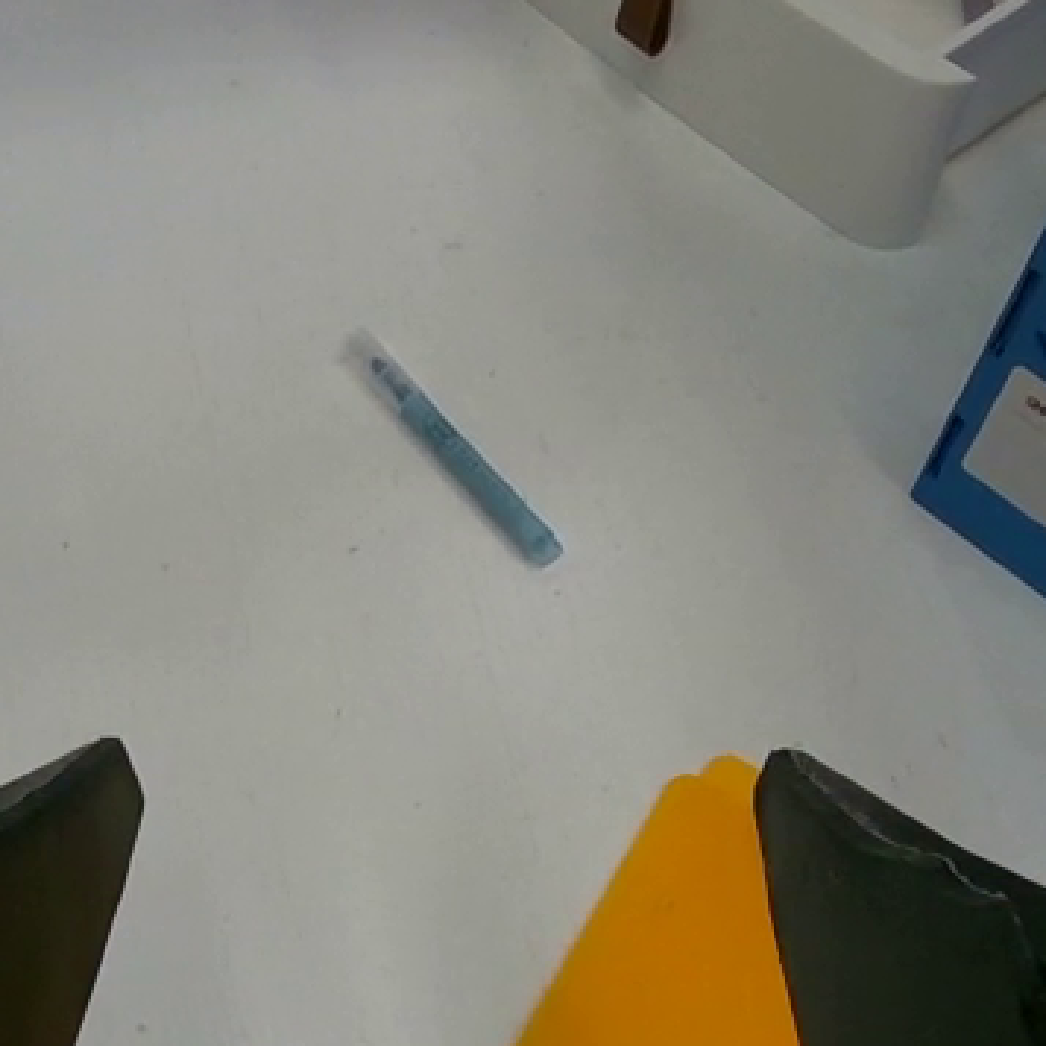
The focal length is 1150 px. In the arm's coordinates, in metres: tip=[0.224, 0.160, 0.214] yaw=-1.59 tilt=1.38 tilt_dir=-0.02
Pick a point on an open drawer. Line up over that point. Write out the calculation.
Open drawer: at (815, 77)
Spot straight below the gripper: (474, 1042)
Error right in the image ≈ 0.123 m
Error up in the image ≈ 0.325 m
Image right, in the arm's axes = (cos(yaw), sin(yaw)) = (cos(-1.59), sin(-1.59)) = (-0.019, -1.000)
Image up, in the arm's axes = (-sin(yaw), cos(yaw)) = (1.000, -0.019)
Move = error right * image right + error up * image up = 0.123 * (-0.019, -1.000) + 0.325 * (1.000, -0.019) = (0.323, -0.129) m
Goal = tip + move = (0.224, 0.160) + (0.323, -0.129) = (0.547, 0.031) m
Length of the move = sqrt(0.323^2 + (-0.129)^2) = 0.348 m
Lined up before the move (within 0.02 m)? 0.348 >= 0.02, so no
